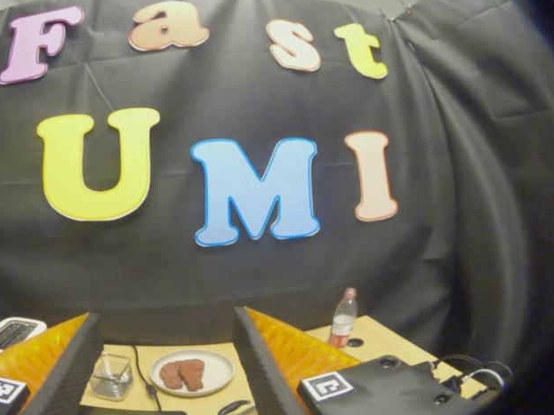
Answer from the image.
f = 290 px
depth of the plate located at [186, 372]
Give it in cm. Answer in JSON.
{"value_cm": 61}
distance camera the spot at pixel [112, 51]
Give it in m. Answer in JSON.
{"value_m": 0.68}
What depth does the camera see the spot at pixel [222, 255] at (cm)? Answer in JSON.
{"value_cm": 82}
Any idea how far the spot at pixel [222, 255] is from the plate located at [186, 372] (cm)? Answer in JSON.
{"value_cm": 40}
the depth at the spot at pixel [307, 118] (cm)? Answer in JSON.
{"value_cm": 92}
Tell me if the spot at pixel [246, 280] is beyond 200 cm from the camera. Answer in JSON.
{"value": false}
